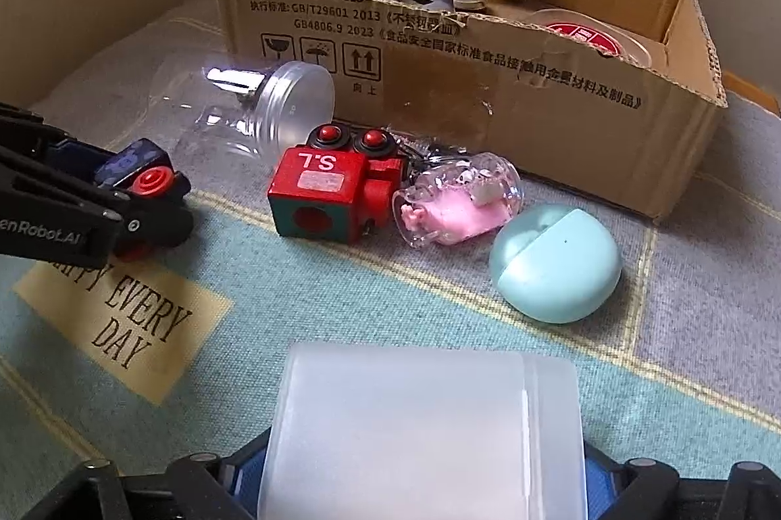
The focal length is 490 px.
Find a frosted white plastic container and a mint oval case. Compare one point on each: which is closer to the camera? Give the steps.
Frosted white plastic container: at (422, 454), depth ≈ 10.4 cm
Mint oval case: at (552, 263), depth ≈ 18.0 cm
Depths: 10.4 < 18.0
Answer: frosted white plastic container
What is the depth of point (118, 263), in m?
0.191
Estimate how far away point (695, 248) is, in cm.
22.0
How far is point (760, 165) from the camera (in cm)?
27.4
